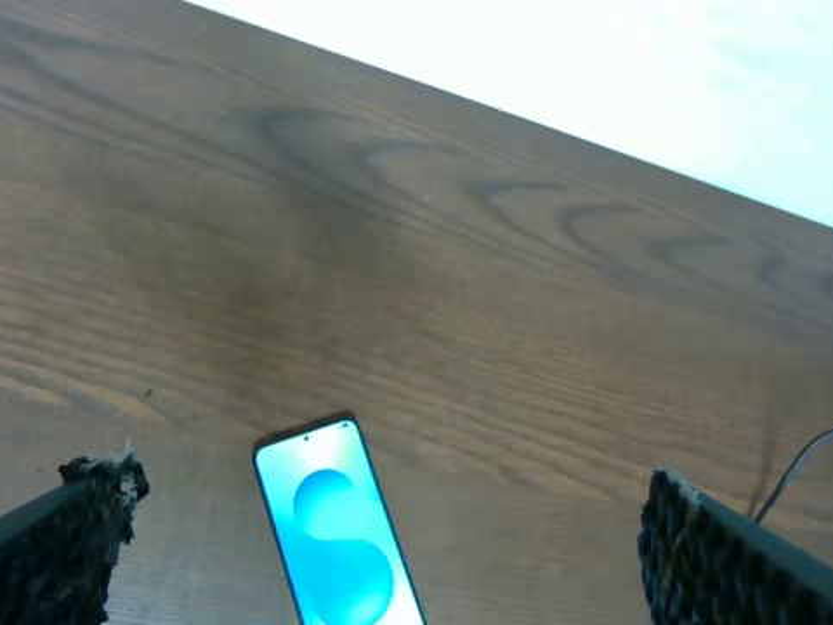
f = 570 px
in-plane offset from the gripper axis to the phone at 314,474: 5.1 centimetres left, then 19.2 centimetres down
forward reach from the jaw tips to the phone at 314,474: 22.1 centimetres
